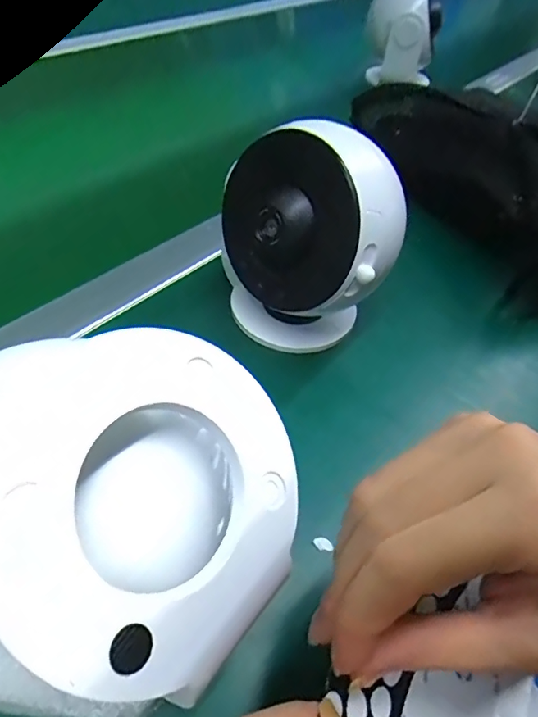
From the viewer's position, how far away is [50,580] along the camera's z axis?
105mm

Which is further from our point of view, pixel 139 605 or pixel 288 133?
pixel 288 133

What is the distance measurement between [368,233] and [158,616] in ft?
0.646

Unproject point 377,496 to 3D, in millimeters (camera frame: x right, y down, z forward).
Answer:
(32, 41, 148)

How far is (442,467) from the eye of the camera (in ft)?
0.465

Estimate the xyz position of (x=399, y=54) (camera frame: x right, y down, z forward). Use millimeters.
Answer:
(163, -378, 615)

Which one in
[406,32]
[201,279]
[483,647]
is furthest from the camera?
[406,32]

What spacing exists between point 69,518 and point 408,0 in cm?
67.9

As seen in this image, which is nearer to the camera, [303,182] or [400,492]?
[400,492]

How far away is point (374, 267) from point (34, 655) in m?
0.217

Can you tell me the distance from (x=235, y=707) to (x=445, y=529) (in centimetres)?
17.8

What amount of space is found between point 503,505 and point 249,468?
66 mm

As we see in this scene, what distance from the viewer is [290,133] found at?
0.259 m

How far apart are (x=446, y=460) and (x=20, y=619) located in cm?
11.1

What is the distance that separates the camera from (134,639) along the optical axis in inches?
4.46

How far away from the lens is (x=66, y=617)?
10.5 centimetres

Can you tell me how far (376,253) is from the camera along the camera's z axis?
25.8 cm

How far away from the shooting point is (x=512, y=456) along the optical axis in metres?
0.129

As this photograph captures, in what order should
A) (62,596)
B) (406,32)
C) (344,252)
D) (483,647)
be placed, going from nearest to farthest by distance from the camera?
(62,596) < (483,647) < (344,252) < (406,32)

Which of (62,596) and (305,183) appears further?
(305,183)

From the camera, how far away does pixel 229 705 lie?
0.782 feet

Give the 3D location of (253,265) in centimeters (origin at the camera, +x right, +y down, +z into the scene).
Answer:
(-0.9, -5.5, 29.6)

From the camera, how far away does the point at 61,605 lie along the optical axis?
10.5 centimetres
